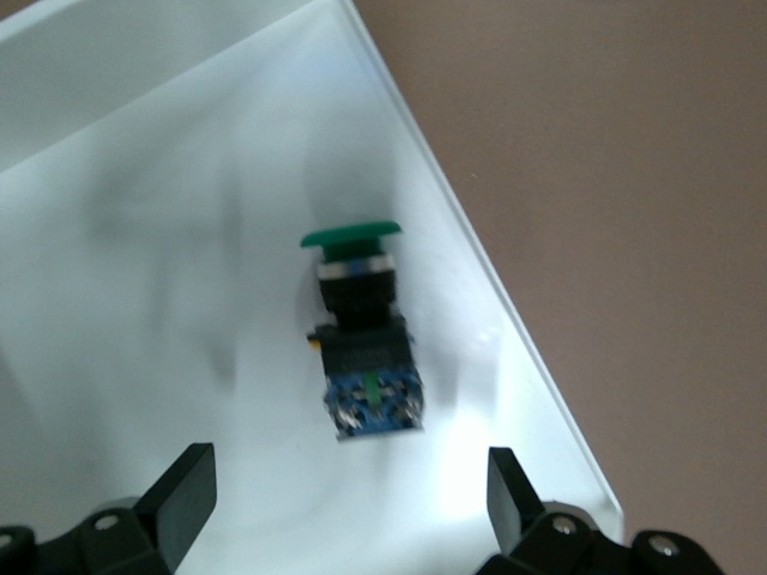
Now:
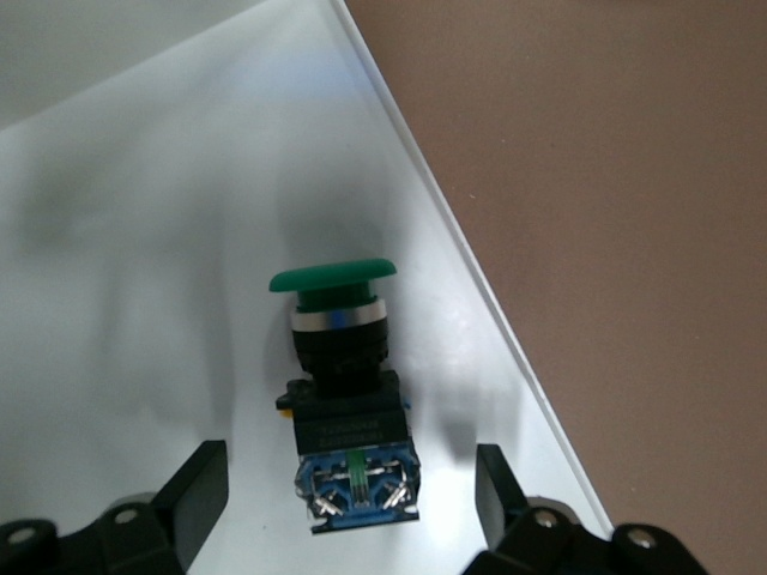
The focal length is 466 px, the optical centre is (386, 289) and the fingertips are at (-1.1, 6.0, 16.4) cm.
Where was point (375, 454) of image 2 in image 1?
[386, 376]
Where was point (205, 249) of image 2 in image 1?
[245, 220]
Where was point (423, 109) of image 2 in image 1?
[428, 99]
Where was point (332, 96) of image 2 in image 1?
[347, 90]
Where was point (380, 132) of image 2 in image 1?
[387, 119]
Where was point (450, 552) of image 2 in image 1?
[450, 470]
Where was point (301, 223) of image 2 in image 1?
[324, 195]
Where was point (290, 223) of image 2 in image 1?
[315, 195]
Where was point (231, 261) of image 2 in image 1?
[267, 229]
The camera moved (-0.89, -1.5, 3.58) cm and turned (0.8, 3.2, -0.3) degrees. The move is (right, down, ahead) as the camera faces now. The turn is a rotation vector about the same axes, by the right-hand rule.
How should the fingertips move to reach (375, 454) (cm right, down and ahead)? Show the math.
In image 1: (386, 376)
Lens distortion: small
Without the rotation = (386, 376) rotated by (-0.8, -3.2, 0.3) degrees = (359, 383)
Shift in y = 383 - 454 = -71 px
Pixels from centre = 383 - 289 = 94 px
Depth = (focal length * move down - pixels from centre * move ahead) / shift = (466 * (-1.5) - 94 * 3.58) / (-71) = (-699 - 336.52) / (-71) = -1035.52 / (-71) = 14.6 cm
Right of the camera = (x - centre x) * depth / focal length = (375 - 386) * 14.6 / 466 = -0.3 cm
Down from the camera = (y - centre y) * depth / focal length = (454 - 289) * 14.6 / 466 = 5.2 cm
Offset = (right, down, depth) - fingertips = (-0.3, 5.2, 14.6) - (-1.1, 6.0, 16.4) = (0.8, -0.8, -1.8) cm
If I closed now, would that point be between the fingertips? yes
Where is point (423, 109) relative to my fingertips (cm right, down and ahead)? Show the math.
In image 1: (428, 99)
Lens distortion: small
Without the rotation = (428, 99) rotated by (-0.8, -3.2, 0.3) degrees = (403, 107)
Shift in x = 403 - 423 = -20 px
Pixels from centre = 403 - 386 = 17 px
Depth = (focal length * move right - pixels from centre * move ahead) / shift = (466 * (-0.89) - 17 * 3.58) / (-20) = (-414.74 - 60.86) / (-20) = -475.6 / (-20) = 23.8 cm
Right of the camera = (x - centre x) * depth / focal length = (423 - 386) * 23.8 / 466 = 1.9 cm
Down from the camera = (y - centre y) * depth / focal length = (109 - 289) * 23.8 / 466 = -9.2 cm
Offset = (right, down, depth) - fingertips = (1.9, -9.2, 23.8) - (-1.1, 6.0, 16.4) = (3.0, -15.2, 7.4) cm
If I closed now, would that point be between the fingertips? no
